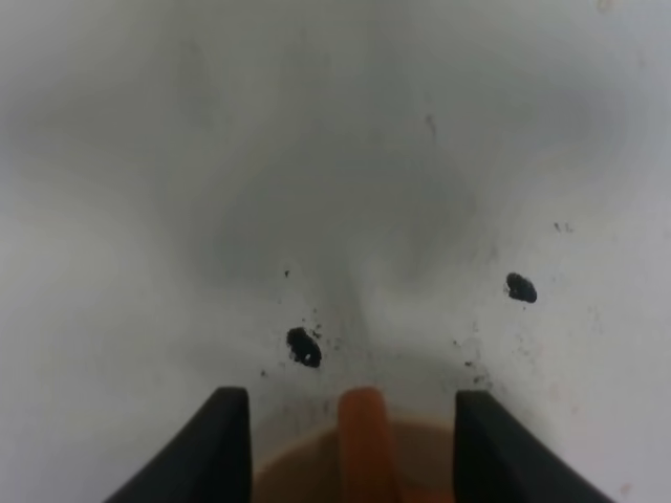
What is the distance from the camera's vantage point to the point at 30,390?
0.17 m

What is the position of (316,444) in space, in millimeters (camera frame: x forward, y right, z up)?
(164, -5, -50)

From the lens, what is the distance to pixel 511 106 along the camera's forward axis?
6.55 inches

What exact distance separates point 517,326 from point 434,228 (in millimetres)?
35

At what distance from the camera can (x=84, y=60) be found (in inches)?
6.33

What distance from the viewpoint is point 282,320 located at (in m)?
0.17

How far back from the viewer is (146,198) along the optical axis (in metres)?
0.17

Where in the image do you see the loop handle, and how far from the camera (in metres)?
[364,445], 0.141 metres

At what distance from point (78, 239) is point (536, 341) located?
125mm

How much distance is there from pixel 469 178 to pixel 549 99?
1.13 inches

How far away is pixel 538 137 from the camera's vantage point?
168mm

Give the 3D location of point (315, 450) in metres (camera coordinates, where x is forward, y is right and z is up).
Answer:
(0.164, -0.005, -0.051)

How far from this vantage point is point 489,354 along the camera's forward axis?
17.5cm

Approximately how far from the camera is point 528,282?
17.3 centimetres

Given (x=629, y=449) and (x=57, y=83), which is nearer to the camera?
(x=57, y=83)

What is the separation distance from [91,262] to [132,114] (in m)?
0.04
